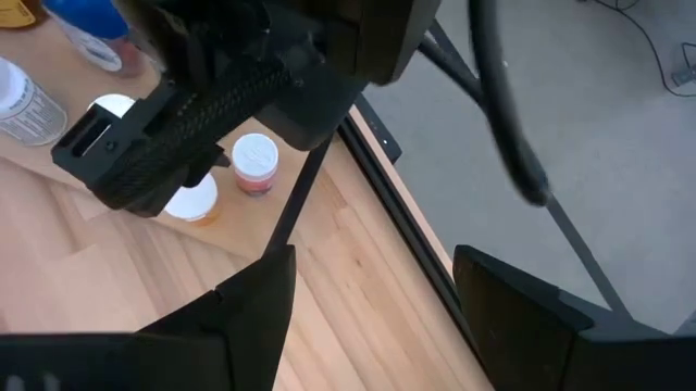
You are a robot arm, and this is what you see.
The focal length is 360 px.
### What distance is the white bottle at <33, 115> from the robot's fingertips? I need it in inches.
~13.4 inches

